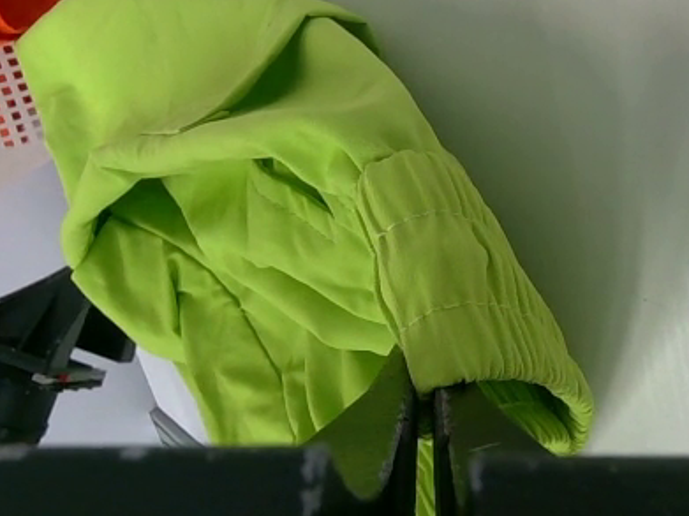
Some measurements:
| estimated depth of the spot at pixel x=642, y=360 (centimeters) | 20.9 |
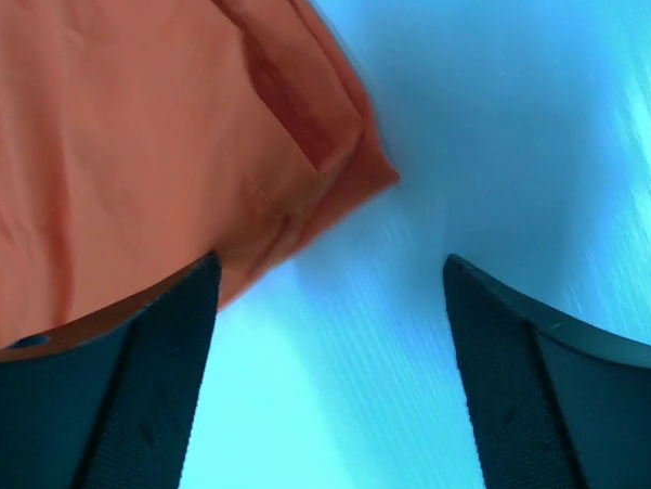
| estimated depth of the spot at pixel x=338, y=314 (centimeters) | 18.8 |
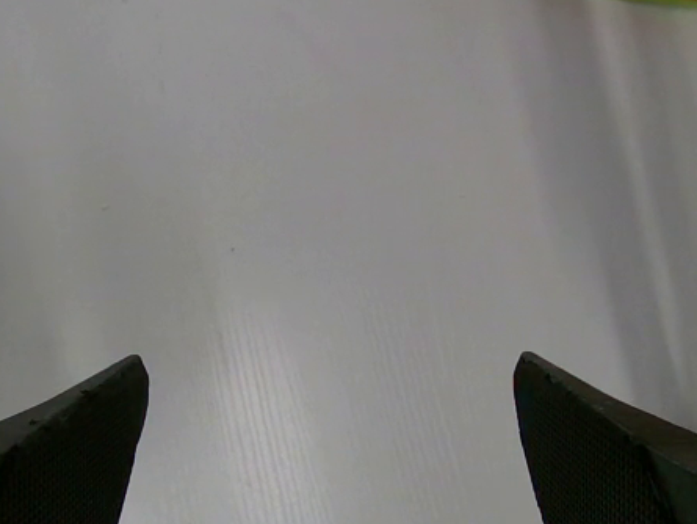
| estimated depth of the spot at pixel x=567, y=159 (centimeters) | 48.2 |
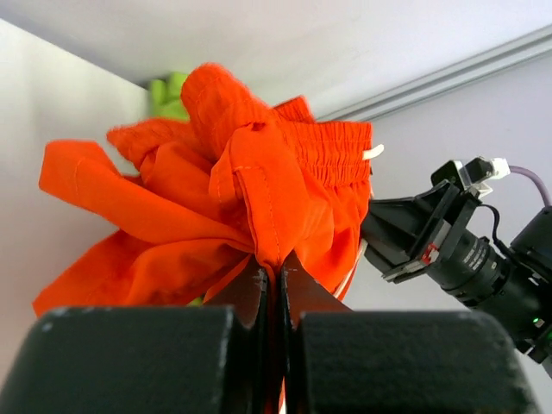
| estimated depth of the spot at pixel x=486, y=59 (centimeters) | 44.9 |
